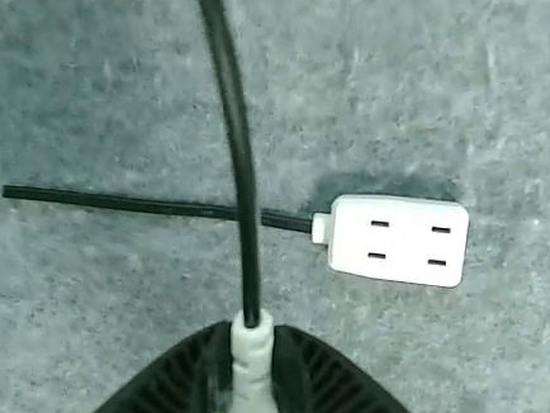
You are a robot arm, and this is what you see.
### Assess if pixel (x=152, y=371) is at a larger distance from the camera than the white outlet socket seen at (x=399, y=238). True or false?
False

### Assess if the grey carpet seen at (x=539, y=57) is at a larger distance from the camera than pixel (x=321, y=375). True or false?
True

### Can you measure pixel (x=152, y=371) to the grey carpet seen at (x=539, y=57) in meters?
0.173

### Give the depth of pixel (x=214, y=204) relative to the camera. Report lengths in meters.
0.229

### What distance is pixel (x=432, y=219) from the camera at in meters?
0.200

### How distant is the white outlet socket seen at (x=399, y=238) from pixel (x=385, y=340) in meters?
0.049

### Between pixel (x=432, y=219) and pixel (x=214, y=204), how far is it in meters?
0.085

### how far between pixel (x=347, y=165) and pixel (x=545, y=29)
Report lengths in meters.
0.084

